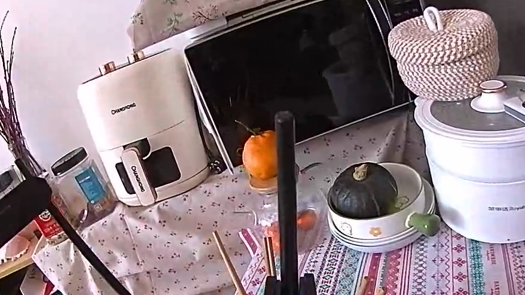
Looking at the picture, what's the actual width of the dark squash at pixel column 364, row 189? 10.1 centimetres
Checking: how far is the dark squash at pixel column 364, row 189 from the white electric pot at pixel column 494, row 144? 20.3 centimetres
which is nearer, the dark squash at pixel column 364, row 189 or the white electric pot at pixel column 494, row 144 The white electric pot
